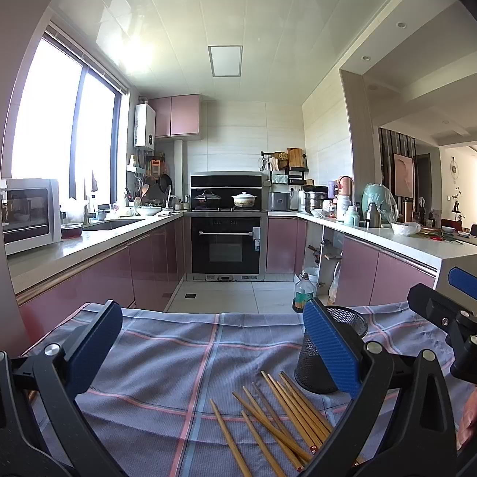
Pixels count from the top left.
farther object (the cloth | the oven located at (225, 247)) ... The oven
point-to-point distance the oven located at (225, 247)–the cloth located at (146, 404) ... 230 cm
object width the oven located at (225, 247) ... 89 cm
